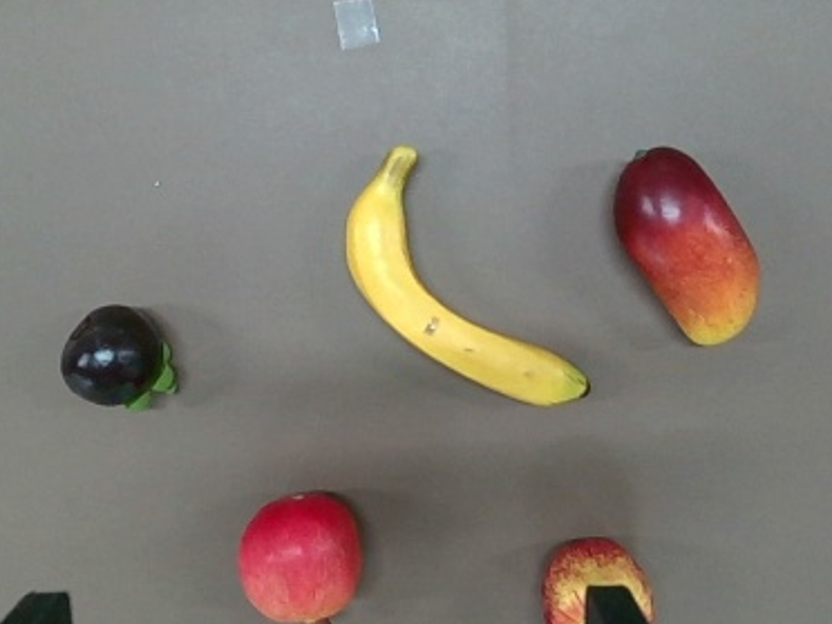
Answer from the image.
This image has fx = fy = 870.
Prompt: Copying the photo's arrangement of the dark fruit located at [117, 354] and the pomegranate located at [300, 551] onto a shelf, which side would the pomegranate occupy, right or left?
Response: right

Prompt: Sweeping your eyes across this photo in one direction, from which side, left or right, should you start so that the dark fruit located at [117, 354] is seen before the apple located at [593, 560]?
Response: left

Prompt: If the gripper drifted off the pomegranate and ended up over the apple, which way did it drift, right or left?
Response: right

